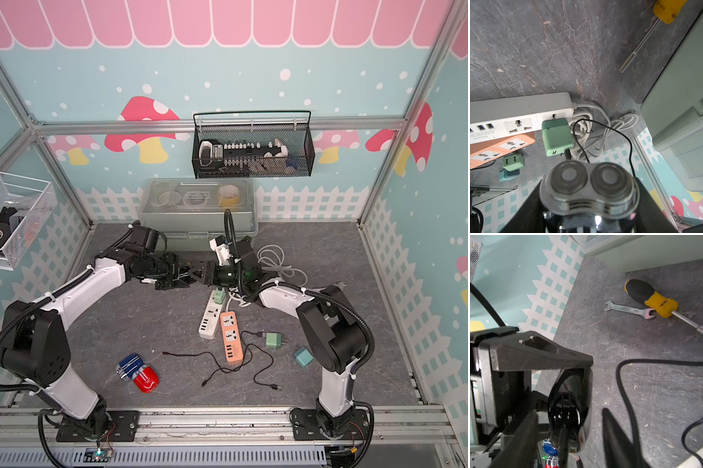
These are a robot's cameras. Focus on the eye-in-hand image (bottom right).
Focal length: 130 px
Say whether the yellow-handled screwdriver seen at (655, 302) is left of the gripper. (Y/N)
N
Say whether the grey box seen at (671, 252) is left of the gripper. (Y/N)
N
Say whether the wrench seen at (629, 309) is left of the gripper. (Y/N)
N
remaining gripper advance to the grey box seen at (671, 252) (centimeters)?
Something like 17.0 centimeters.
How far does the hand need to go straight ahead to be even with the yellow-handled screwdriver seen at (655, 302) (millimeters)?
It's 155 millimeters.
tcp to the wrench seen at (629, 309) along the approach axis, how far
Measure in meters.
Looks like 0.219 meters.
